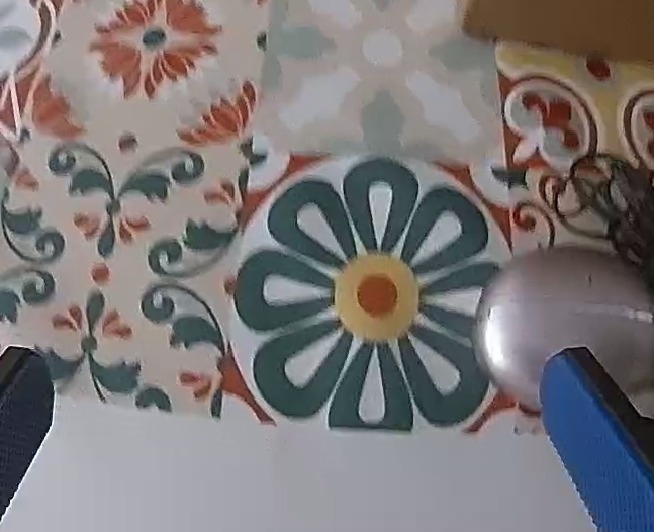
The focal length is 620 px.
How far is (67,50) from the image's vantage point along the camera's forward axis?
0.227m

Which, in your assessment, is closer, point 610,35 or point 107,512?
point 107,512

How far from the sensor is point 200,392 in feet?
0.613

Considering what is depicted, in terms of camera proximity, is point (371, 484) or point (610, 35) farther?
point (610, 35)

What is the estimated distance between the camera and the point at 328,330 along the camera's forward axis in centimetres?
19.4

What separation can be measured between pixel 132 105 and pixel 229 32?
0.160ft

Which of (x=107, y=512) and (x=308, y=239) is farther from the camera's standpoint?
(x=308, y=239)

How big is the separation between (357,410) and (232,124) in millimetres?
108

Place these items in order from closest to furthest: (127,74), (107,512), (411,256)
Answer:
(107,512) < (411,256) < (127,74)

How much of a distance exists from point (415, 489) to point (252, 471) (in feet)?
0.161

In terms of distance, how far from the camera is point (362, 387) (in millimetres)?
189

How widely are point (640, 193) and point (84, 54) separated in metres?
0.215

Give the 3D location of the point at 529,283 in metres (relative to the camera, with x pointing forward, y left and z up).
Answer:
(0.171, -0.058, -0.006)

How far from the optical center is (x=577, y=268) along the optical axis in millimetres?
172

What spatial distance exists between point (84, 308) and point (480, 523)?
143 millimetres

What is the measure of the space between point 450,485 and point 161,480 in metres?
0.087

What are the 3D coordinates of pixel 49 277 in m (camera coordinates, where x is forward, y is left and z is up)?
(0.197, 0.094, -0.006)

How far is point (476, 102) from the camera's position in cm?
22.2

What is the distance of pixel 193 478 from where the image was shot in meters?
0.178

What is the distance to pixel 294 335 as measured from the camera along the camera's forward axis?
0.635 ft

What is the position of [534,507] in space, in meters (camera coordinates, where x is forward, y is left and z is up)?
(0.177, -0.065, -0.077)

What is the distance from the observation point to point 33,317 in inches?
7.55

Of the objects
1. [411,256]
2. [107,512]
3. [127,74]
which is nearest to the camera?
[107,512]
